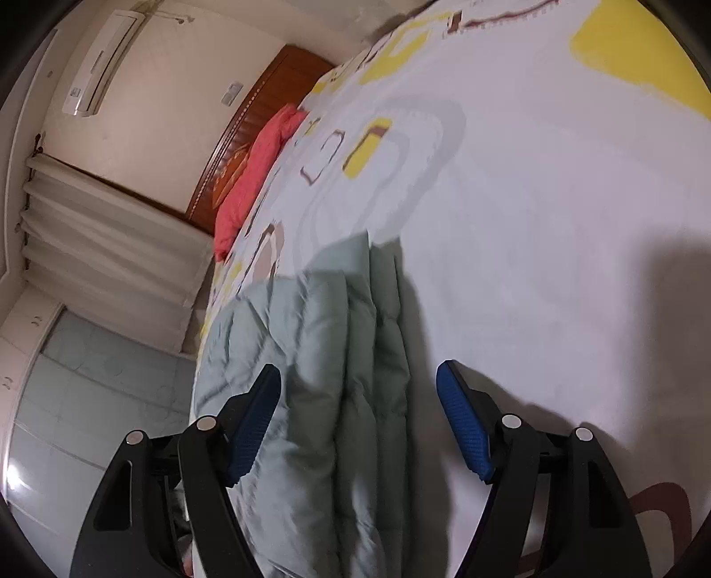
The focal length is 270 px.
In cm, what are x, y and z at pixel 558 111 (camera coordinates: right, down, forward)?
(11.0, -10.4, 9.3)

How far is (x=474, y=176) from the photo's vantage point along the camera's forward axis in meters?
0.138

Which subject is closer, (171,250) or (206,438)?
(206,438)

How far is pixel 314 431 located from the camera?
0.340 ft

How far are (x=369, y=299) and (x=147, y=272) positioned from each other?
7.089ft

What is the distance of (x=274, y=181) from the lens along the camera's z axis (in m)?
0.795

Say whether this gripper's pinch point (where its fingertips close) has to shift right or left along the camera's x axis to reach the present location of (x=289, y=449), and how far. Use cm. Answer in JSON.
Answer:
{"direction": "left", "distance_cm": 3.1}

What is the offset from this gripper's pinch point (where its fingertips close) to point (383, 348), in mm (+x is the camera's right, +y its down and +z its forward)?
(11, -12, 7)

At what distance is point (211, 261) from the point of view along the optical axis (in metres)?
1.817

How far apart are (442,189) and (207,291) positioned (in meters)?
2.203

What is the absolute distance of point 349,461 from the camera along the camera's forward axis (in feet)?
0.325

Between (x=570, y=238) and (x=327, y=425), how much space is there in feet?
0.418

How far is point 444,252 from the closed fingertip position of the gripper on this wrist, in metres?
0.077

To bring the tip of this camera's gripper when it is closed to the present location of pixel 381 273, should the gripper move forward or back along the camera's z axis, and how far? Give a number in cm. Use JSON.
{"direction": "forward", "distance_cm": 3.1}

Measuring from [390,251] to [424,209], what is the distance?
0.036 meters

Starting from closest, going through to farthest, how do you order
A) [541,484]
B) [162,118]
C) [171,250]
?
[541,484] < [162,118] < [171,250]

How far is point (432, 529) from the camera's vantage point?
8.7 cm

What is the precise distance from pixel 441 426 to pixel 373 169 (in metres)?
0.228

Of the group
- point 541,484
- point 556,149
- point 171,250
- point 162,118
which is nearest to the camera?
point 541,484

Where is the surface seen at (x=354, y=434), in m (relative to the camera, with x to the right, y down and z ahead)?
(-0.002, 0.056, 0.105)

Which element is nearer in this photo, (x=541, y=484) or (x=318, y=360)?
(x=541, y=484)

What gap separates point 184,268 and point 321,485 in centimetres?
209.4

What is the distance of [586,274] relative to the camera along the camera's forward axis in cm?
7.7

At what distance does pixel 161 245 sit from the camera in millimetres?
1570

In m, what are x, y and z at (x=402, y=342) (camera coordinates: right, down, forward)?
(0.023, 0.023, 0.146)

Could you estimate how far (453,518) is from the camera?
3.29 inches

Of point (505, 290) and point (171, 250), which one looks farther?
point (171, 250)
